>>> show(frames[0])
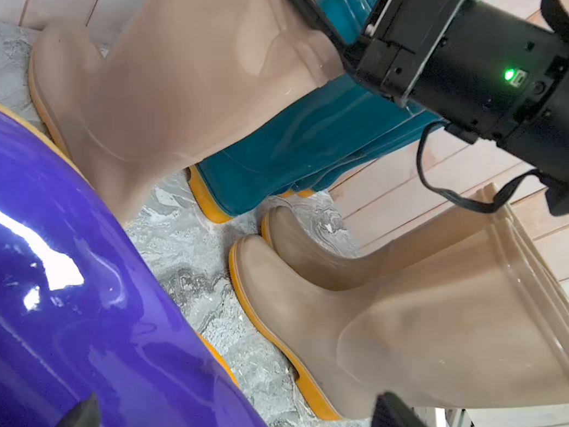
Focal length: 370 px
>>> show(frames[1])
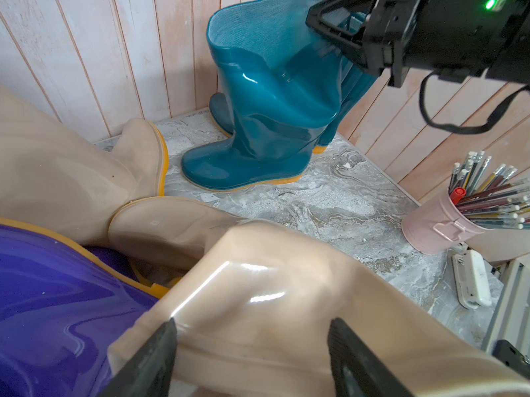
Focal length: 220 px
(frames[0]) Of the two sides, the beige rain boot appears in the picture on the right.
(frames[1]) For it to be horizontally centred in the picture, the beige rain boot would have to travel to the right.
